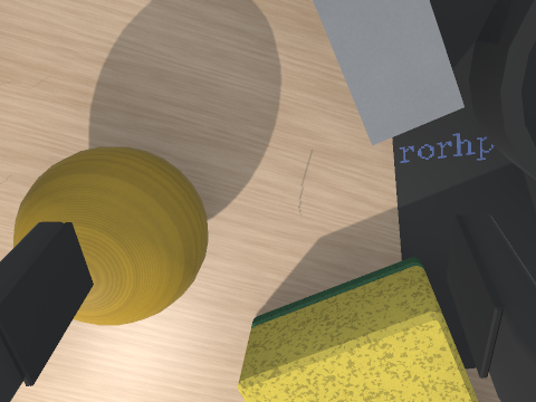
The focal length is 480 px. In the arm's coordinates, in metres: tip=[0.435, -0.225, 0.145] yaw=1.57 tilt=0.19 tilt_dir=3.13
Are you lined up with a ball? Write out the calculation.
Ball: pixel (123, 228)
Going straight down, the gripper lands at: (292, 144)
Gap right in the picture ≈ -0.043 m
Gap up in the picture ≈ -0.010 m
Picture right, in the arm's axes = (cos(yaw), sin(yaw)) = (cos(1.57), sin(1.57)) = (0.001, 1.000)
Picture up, in the arm's axes = (-sin(yaw), cos(yaw)) = (-1.000, 0.001)
Move = gap right · picture right + gap up · picture up = -0.043 · (0.001, 1.000) + (-0.010) · (-1.000, 0.001) = (0.010, -0.043) m
Goal = tip + move = (0.435, -0.225) + (0.010, -0.043) = (0.445, -0.268) m
Length of the move = √(0.010² + (-0.043)²) = 0.044 m
Lined up (within 0.02 m)? 0.044 ≥ 0.02, so no
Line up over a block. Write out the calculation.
Block: pixel (391, 63)
Going straight down, the gripper lands at: (292, 144)
Gap right in the picture ≈ 0.030 m
Gap up in the picture ≈ 0.031 m
Picture right, in the arm's axes = (cos(yaw), sin(yaw)) = (cos(1.57), sin(1.57)) = (0.001, 1.000)
Picture up, in the arm's axes = (-sin(yaw), cos(yaw)) = (-1.000, 0.001)
Move = gap right · picture right + gap up · picture up = 0.030 · (0.001, 1.000) + 0.031 · (-1.000, 0.001) = (-0.031, 0.030) m
Goal = tip + move = (0.435, -0.225) + (-0.031, 0.030) = (0.404, -0.195) m
Length of the move = √((-0.031)² + 0.030²) = 0.043 m
Lined up before moving (within 0.02 m)? 0.043 ≥ 0.02, so no
